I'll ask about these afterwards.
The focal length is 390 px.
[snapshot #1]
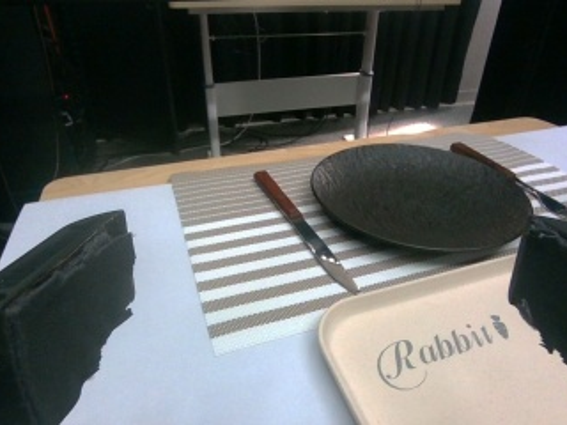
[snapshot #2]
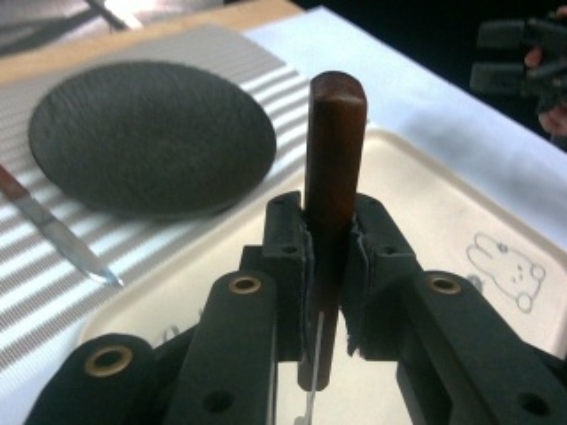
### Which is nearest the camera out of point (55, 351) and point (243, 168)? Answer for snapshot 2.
point (55, 351)

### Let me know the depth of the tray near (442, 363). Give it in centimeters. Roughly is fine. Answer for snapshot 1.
23 cm

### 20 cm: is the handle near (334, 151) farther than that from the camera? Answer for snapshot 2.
no

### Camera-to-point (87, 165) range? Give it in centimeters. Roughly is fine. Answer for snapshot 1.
172 cm

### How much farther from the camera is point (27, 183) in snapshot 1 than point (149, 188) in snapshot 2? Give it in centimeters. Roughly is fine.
98 cm

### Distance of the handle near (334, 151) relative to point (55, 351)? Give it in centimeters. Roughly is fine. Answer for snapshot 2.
23 cm

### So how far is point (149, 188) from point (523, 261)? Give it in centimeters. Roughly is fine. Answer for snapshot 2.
36 cm

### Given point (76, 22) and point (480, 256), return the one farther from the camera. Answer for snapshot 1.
point (76, 22)

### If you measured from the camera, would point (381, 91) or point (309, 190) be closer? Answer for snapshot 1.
point (309, 190)

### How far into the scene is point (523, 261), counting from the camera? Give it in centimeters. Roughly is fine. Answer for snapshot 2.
38 cm

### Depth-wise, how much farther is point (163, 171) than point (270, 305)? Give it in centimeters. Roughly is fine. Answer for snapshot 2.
27 cm

